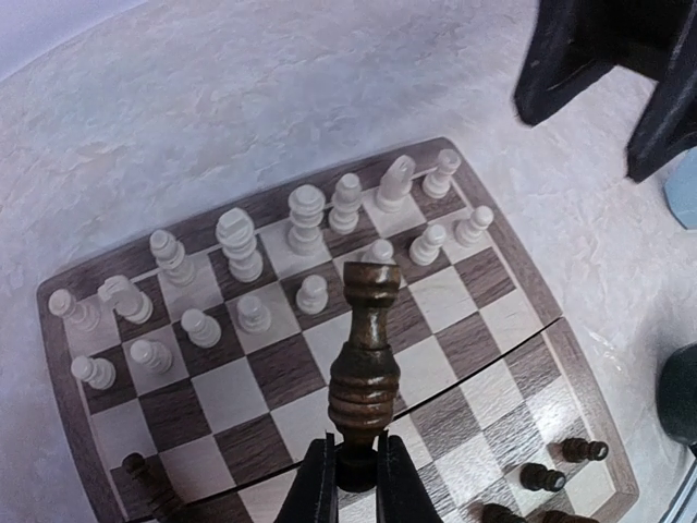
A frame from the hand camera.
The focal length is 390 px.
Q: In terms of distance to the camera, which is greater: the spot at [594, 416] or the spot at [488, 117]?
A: the spot at [488, 117]
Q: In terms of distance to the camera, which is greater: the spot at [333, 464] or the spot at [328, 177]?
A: the spot at [328, 177]
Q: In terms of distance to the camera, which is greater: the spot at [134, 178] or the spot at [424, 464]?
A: the spot at [134, 178]
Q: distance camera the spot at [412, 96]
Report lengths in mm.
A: 300mm
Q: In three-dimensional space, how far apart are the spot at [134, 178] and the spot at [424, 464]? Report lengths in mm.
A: 257mm
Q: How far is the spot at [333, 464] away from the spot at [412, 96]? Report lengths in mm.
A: 294mm
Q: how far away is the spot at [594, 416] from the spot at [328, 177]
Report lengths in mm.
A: 219mm
